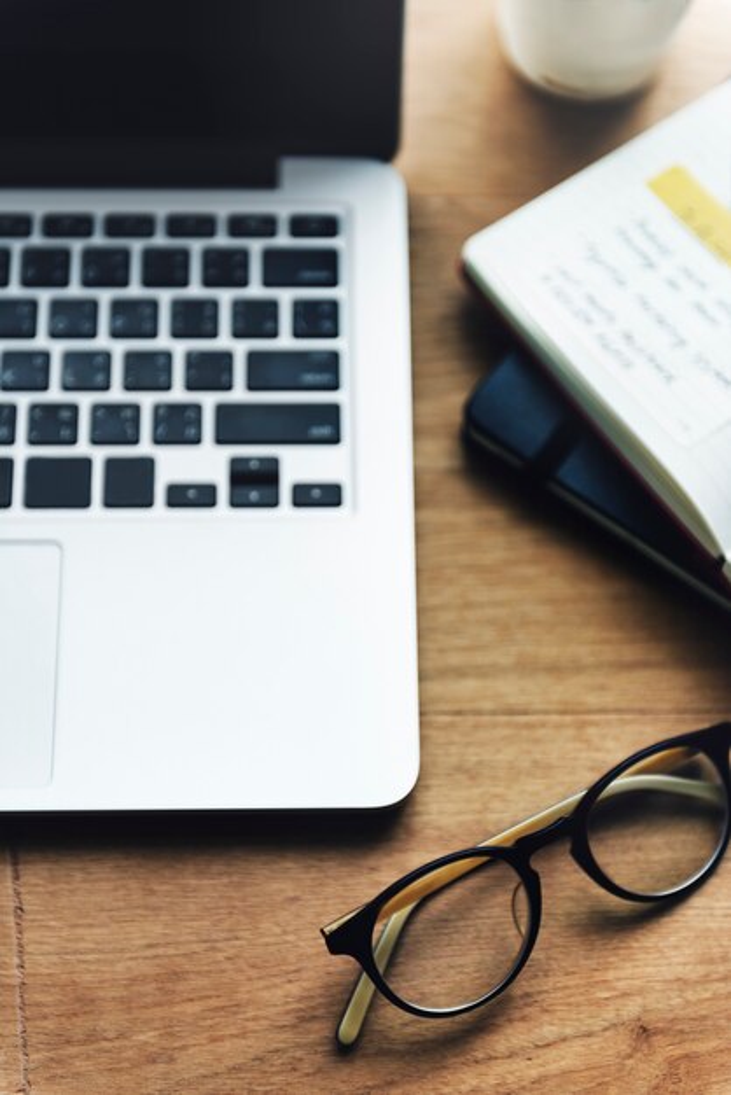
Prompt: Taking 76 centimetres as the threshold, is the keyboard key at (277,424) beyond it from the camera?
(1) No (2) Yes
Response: (1) No

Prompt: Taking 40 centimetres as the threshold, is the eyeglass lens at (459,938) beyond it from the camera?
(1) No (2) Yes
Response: (2) Yes

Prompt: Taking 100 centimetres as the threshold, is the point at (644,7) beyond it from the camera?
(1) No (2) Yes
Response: (1) No

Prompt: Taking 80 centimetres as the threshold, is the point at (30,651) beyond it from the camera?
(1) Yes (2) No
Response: (2) No

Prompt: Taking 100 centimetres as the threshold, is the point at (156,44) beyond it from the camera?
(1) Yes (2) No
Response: (2) No

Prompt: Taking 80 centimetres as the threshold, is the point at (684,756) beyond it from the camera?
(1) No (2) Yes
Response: (1) No

